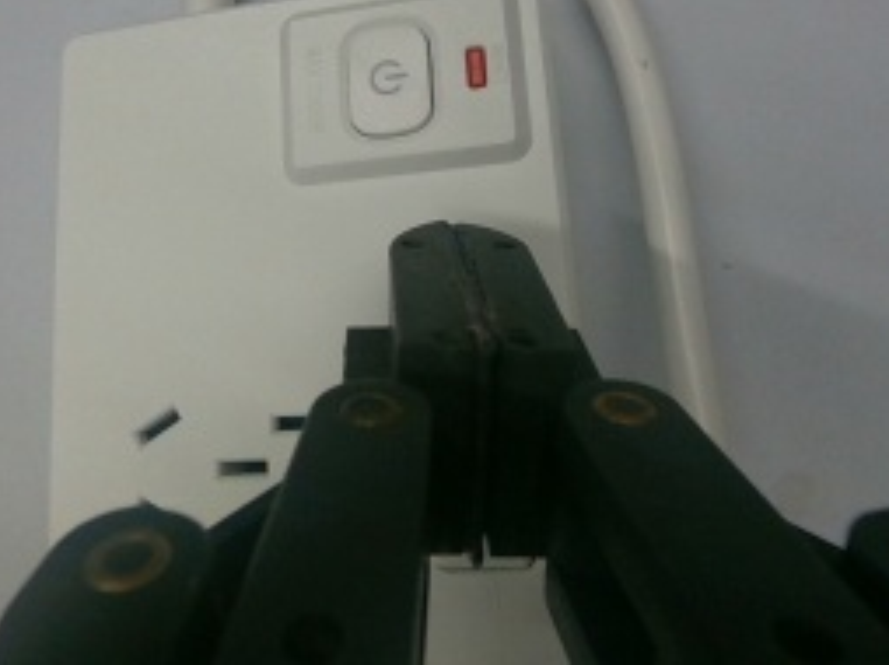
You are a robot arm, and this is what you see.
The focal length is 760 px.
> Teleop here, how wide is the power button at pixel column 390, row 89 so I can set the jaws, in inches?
0.5 inches.
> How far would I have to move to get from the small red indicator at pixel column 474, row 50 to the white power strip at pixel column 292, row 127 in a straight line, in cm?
3.0 centimeters.
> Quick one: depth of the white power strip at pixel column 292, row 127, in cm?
12.0 centimeters.
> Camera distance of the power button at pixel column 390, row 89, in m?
0.116 meters.
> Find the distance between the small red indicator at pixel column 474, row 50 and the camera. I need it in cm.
11.5 centimeters.
